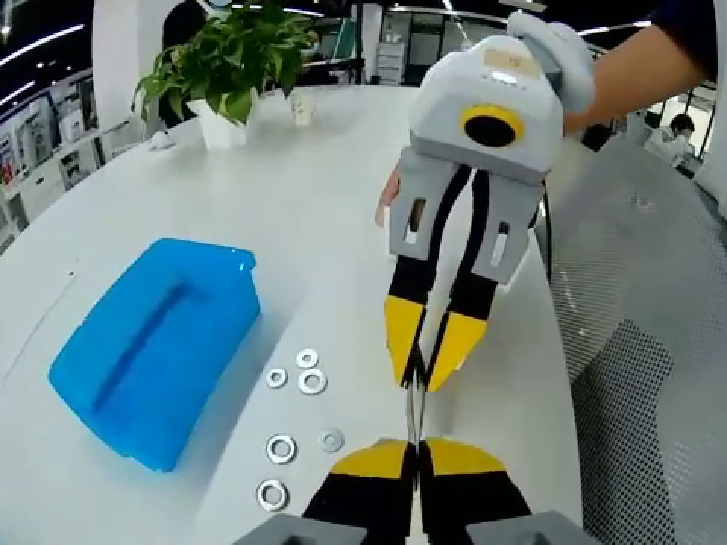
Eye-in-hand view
the point at column 531, row 372 / the point at column 536, row 236 distance (inches)	8.4
depth to the point at column 597, row 260 (inches)	10.2
camera distance difference the point at column 278, row 128 vs the point at column 539, row 380 (inches)	22.1
the point at column 478, row 433 camera depth (inches)	6.6
